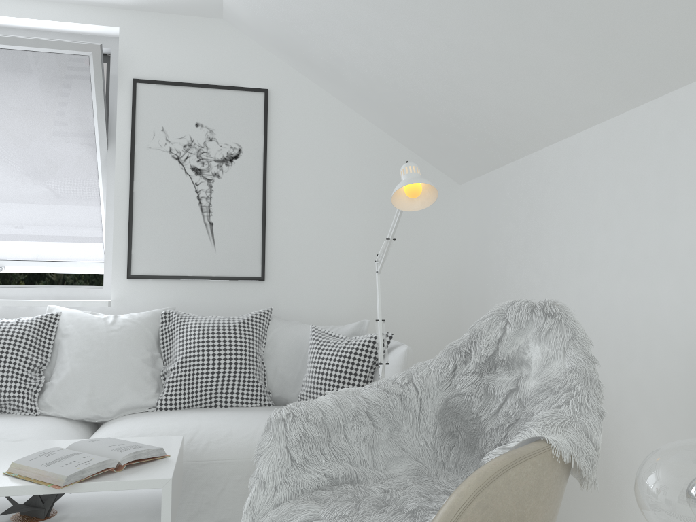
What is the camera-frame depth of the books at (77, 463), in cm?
161.1
